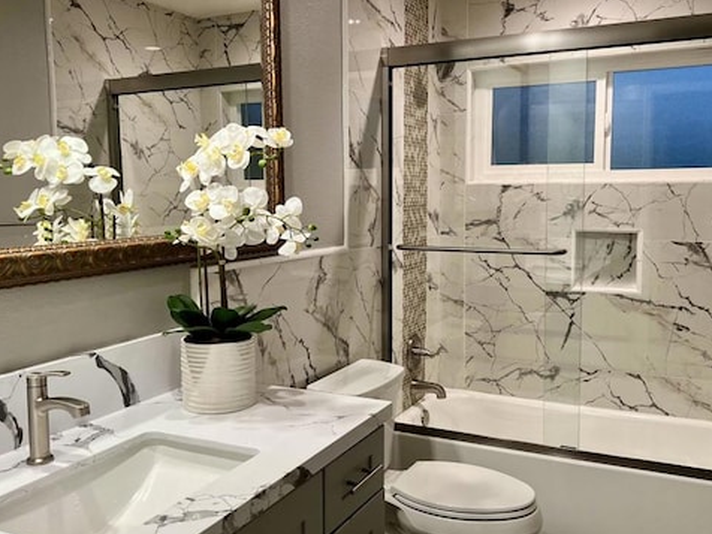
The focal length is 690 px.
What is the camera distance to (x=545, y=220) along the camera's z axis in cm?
302

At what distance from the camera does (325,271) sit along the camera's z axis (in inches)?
99.7

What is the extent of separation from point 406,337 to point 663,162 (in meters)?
1.44

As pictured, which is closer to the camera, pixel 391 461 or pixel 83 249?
pixel 83 249

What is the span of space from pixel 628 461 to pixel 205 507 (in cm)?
186

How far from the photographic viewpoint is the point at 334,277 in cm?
260

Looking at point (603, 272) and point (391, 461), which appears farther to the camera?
point (603, 272)

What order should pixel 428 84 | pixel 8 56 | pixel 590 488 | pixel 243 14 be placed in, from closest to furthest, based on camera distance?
pixel 8 56 → pixel 243 14 → pixel 590 488 → pixel 428 84

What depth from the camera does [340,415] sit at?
5.40ft

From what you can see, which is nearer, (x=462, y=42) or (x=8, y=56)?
(x=8, y=56)

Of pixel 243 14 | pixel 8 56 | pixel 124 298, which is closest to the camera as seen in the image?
pixel 8 56

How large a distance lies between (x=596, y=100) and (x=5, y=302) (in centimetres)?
263

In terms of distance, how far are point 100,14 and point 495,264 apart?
205 cm

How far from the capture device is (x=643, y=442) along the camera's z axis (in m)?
3.12

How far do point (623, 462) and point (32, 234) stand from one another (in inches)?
83.3

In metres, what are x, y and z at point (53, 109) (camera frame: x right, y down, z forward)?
(-0.66, -0.34, 1.49)

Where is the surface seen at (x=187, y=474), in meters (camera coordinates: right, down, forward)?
(-0.36, 0.44, 1.48)

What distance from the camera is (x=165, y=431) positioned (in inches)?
60.1

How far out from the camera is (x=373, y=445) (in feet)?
5.50

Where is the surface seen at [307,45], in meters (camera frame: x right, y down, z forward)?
(-0.17, -0.76, 2.36)

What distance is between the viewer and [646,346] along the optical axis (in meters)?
3.24

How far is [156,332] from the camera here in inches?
71.2

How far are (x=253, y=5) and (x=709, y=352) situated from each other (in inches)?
97.9
